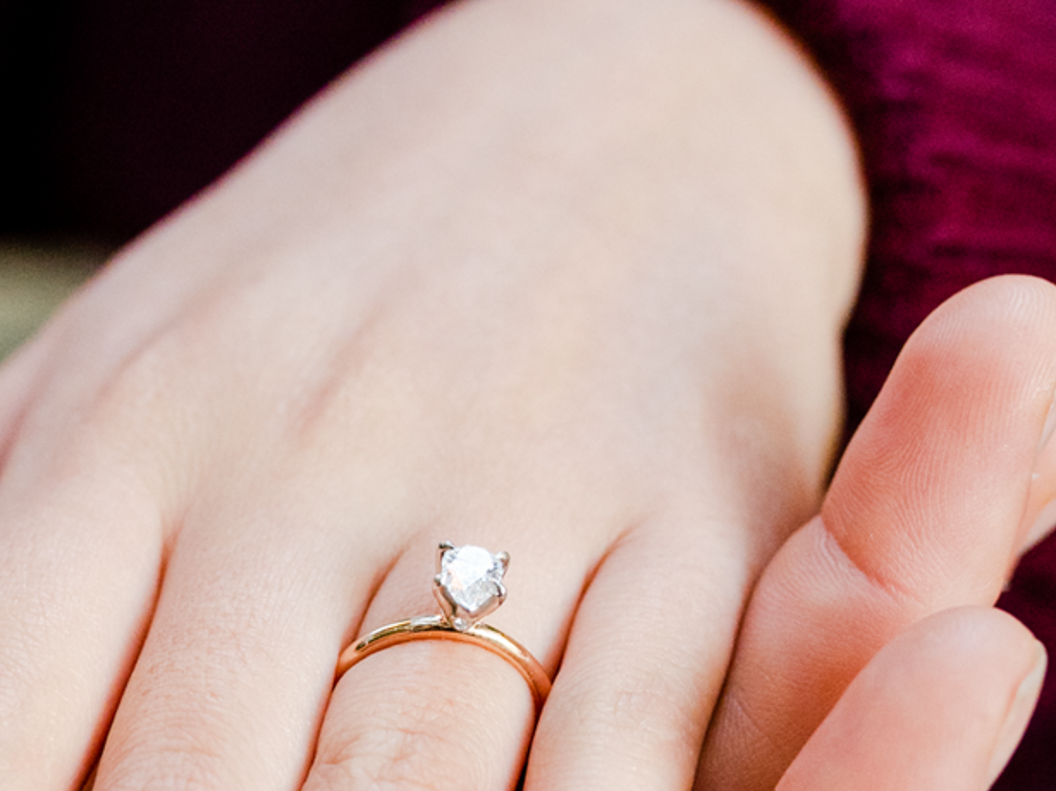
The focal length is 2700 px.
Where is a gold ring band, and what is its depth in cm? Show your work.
Position in the image: (456, 614)
Edges: (351, 643), (499, 602)
Apparent span = sqrt((499 - 351)^2 + (643 - 602)^2) = 154 px
Physical span: about 1.4 cm
Distance from the camera = focal length * physical span / apparent span = 2700 * 1.4 / 154 = 24.5 cm
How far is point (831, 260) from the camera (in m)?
0.269
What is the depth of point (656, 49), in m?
0.272
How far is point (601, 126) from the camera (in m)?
0.269
